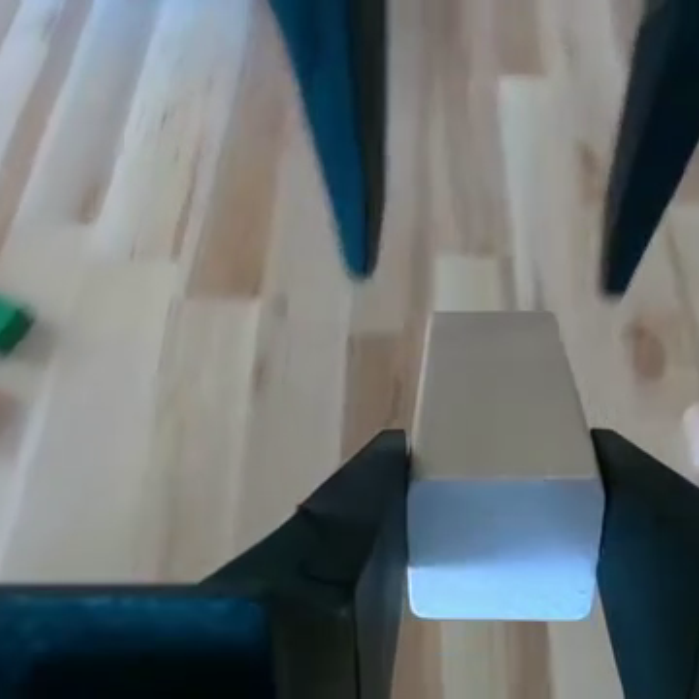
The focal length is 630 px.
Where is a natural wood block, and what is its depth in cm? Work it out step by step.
Position in the image: (505, 494)
Edge pixels: (414, 466), (595, 466)
Span in pixels = 595 - 414 = 181 px
Real span ≈ 2.6 cm
Distance from the camera = focal length · real span / span in pixels = 630 · 2.6 / 181 = 9.0 cm
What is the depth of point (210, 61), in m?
0.396
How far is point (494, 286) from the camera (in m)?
0.335
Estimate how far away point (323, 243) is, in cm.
33.9
